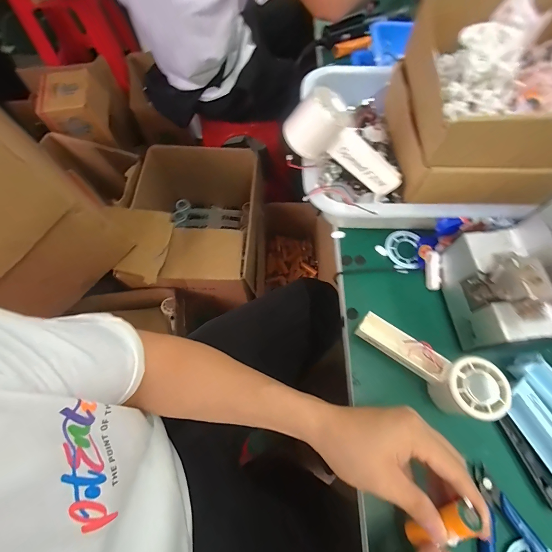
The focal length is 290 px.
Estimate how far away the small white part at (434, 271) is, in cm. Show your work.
Edges: (432, 250), (433, 291)
Real span: about 5.4 cm
Apparent span = sqrt((433 - 432)^2 + (291 - 250)^2) = 41 px
Depth = focal length * real span / apparent span = 290 * 5.4 / 41 = 38.2 cm
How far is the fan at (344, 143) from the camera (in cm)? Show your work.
Edges: (308, 95), (386, 195)
Real span: about 15.5 cm
Apparent span = sqrt((386 - 308)^2 + (195 - 95)^2) = 127 px
Depth = focal length * real span / apparent span = 290 * 15.5 / 127 = 35.4 cm
